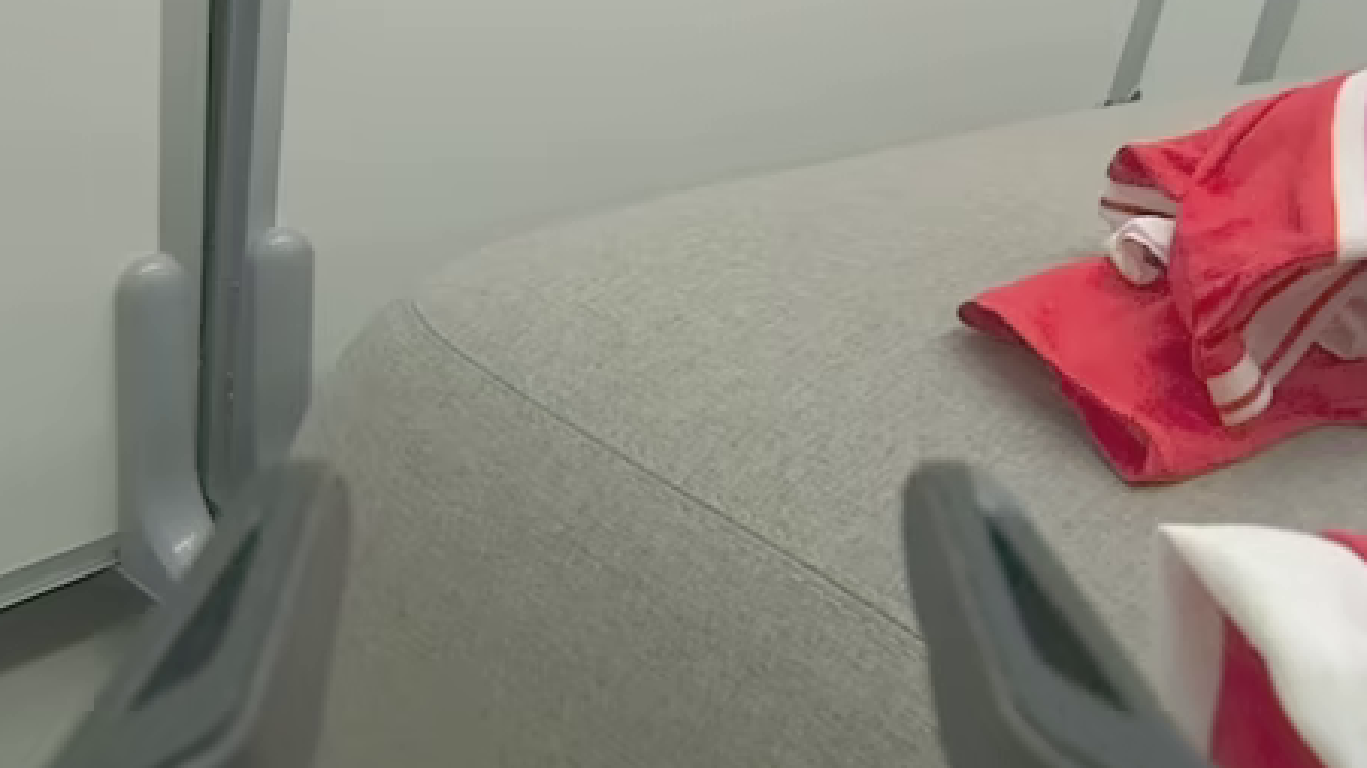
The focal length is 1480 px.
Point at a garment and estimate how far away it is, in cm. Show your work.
Position in the image: (1298, 297)
Edges: (1273, 96), (1329, 421)
Size in pixels = sqrt((1329 - 1273)^2 + (421 - 96)^2) = 330 px
Real size: about 10.6 cm
Depth = focal length * real size / size in pixels = 1480 * 10.6 / 330 = 47.5 cm
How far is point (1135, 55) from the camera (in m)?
1.528
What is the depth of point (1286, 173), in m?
0.451
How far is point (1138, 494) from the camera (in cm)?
42.7
